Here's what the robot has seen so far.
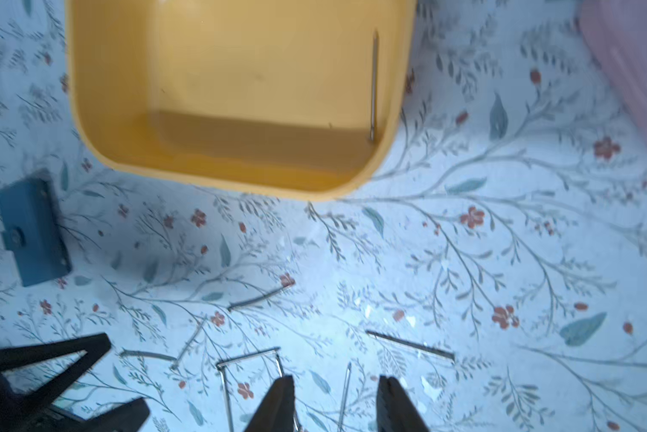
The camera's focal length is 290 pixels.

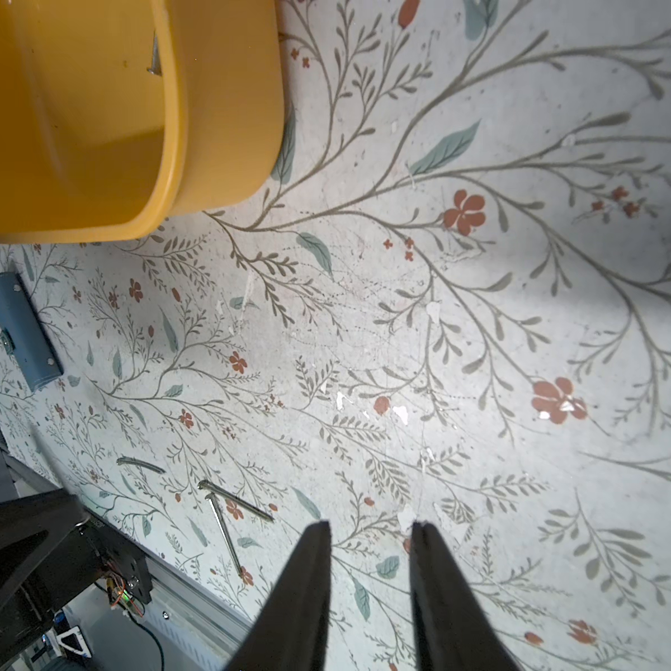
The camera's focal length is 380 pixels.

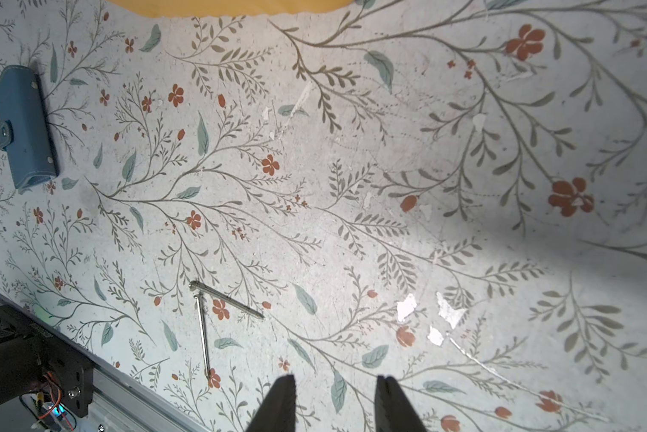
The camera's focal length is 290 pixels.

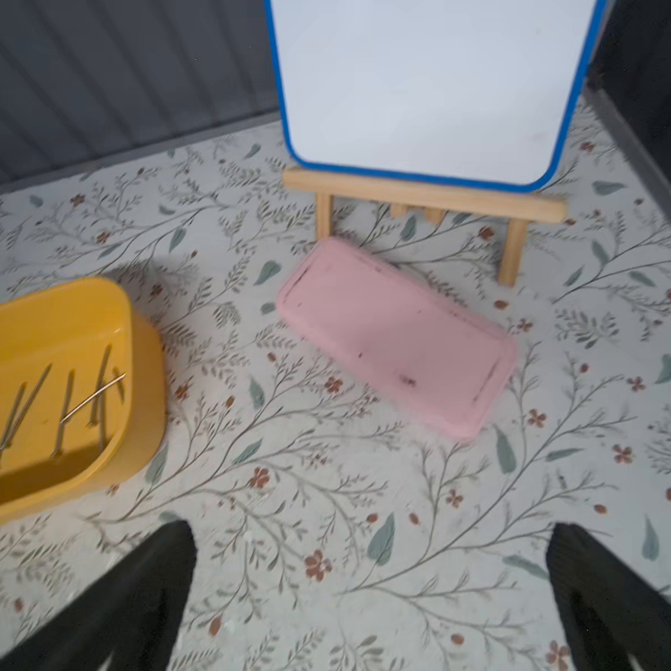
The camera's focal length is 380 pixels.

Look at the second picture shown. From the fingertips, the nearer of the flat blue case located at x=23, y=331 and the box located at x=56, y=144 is the box.
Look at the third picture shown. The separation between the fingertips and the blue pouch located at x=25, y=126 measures 16.0 inches.
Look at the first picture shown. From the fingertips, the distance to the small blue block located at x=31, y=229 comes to 16.0 inches.
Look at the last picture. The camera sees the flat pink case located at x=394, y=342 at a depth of 12.1 inches.
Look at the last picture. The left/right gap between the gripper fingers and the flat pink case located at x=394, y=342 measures 0.5 inches to the right.
